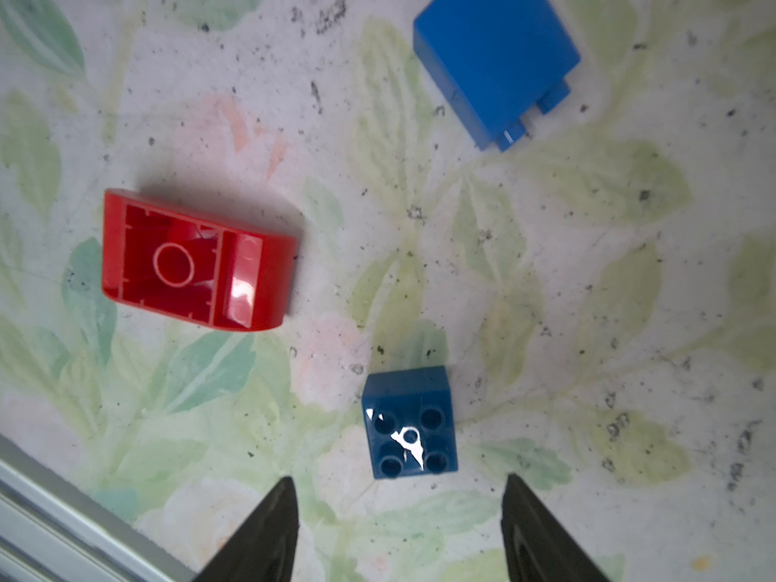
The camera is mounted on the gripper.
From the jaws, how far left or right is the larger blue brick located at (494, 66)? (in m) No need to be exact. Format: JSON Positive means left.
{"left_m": -0.03}
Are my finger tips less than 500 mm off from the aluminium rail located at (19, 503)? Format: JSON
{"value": true}
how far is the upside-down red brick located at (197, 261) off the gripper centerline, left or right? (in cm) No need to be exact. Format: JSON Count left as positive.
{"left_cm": 7}
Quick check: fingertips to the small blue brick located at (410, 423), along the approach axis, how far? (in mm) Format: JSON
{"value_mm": 25}
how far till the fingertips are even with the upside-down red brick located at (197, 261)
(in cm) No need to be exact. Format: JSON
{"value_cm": 5}
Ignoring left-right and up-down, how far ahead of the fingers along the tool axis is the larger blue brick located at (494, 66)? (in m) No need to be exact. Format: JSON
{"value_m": 0.05}
